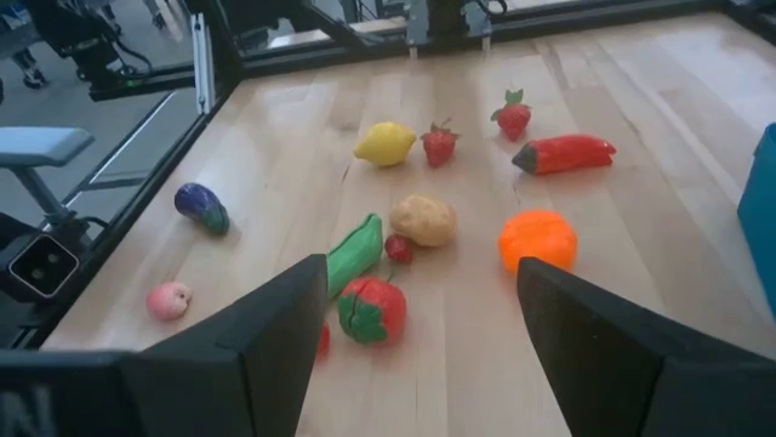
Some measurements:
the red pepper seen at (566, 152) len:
3 inches
